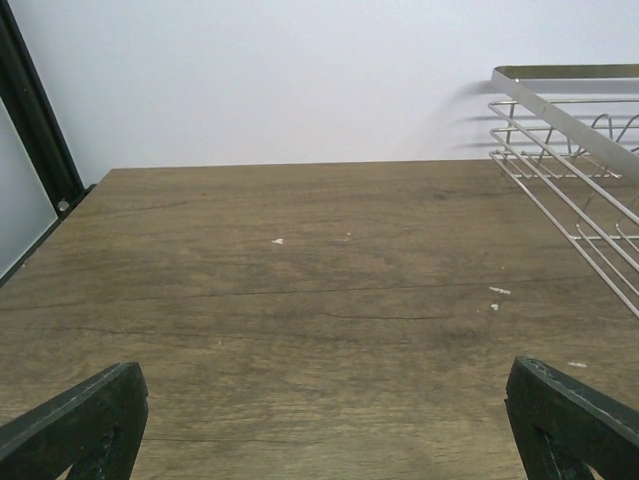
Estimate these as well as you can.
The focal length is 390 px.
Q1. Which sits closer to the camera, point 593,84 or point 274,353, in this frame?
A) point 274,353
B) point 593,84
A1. A

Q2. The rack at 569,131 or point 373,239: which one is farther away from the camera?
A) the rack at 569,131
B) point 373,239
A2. B

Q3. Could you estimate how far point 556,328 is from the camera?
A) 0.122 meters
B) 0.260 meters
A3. B

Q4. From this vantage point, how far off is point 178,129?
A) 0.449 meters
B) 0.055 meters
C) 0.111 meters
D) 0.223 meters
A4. A

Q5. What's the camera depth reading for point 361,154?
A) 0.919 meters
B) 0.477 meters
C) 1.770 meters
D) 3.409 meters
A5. B

